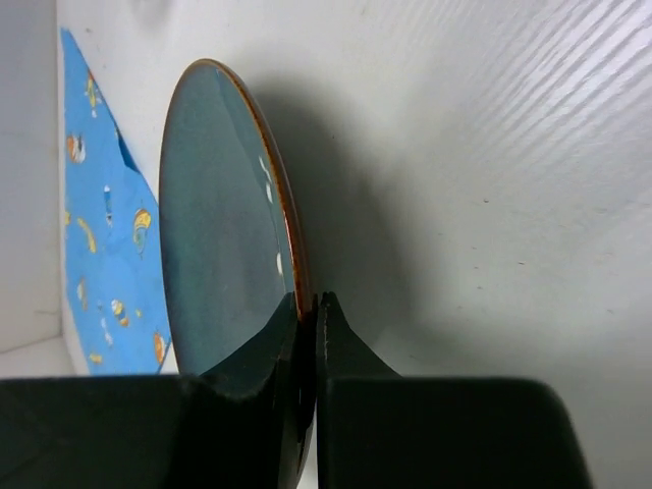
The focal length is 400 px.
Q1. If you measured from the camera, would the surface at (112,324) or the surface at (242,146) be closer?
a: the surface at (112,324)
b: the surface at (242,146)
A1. b

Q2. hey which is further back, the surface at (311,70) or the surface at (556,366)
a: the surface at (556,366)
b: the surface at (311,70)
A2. b

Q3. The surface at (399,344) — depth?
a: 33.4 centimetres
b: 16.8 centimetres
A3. b

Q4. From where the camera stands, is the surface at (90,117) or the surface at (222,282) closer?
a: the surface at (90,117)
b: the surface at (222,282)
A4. b

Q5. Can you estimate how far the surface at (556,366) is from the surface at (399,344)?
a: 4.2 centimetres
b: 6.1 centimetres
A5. b

